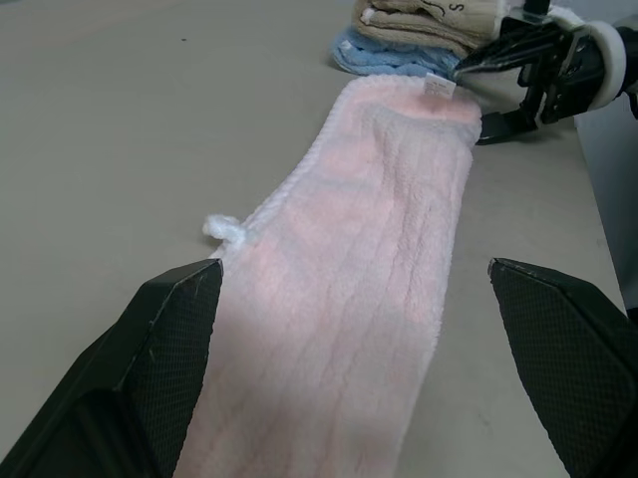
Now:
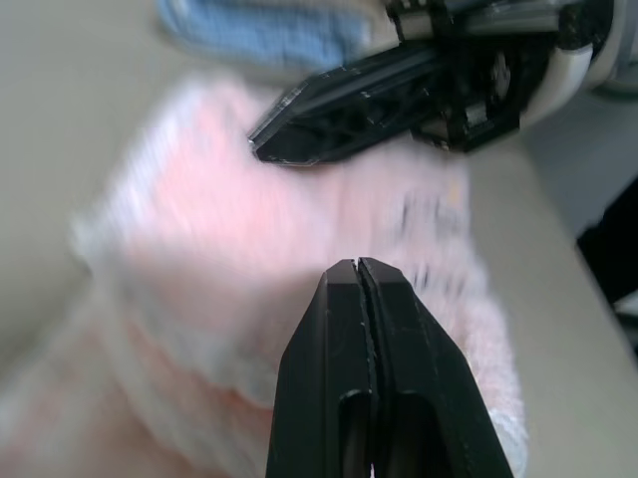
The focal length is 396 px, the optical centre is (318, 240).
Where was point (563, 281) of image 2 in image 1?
[580, 195]
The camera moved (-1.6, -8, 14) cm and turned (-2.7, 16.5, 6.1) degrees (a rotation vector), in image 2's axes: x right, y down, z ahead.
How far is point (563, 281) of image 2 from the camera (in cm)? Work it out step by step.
In image 1: (580, 195)
Lens distortion: small
Without the rotation = (580, 195) rotated by (2.7, -16.5, -6.1) degrees = (434, 164)
Parallax in x = 434 − 563 = -129 px
Pixels from centre = 434 − 318 = 116 px
Depth = (focal length × move right − pixels from centre × move ahead) / parallax = (396 × (-1.6) − 116 × 14) / (-129) = (-633.6 − 1624) / (-129) = -2257.6 / (-129) = 17.5 cm
